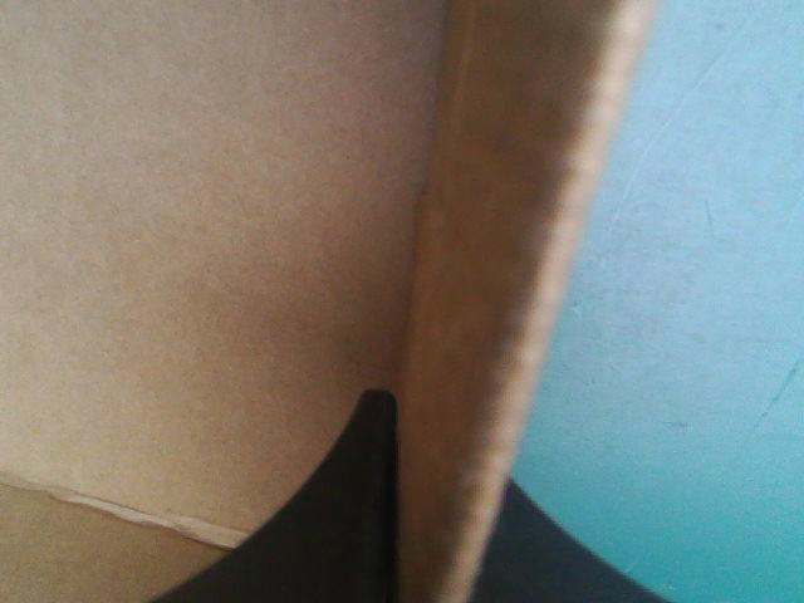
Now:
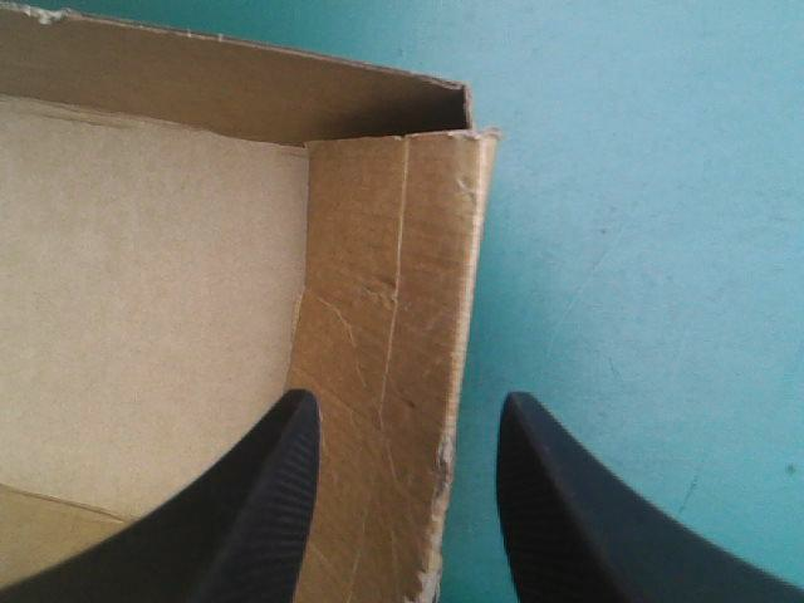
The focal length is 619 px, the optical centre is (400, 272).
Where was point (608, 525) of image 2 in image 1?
on the gripper
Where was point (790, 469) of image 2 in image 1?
out of view
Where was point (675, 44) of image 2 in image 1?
out of view
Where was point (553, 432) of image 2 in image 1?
on the gripper
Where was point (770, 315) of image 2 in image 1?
out of view
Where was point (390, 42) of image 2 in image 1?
out of view
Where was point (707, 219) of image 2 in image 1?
out of view
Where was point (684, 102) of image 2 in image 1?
out of view
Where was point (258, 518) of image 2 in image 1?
on the gripper
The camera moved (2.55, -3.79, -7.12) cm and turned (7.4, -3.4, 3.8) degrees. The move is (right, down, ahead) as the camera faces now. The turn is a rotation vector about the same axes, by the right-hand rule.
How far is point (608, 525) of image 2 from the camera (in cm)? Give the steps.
In image 1: it moves with the camera, so can't triangulate
Estimated depth ≈ 7.6 cm
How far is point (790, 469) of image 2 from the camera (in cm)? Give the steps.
In image 1: out of view, so can't triangulate
Estimated depth ≈ 24.4 cm
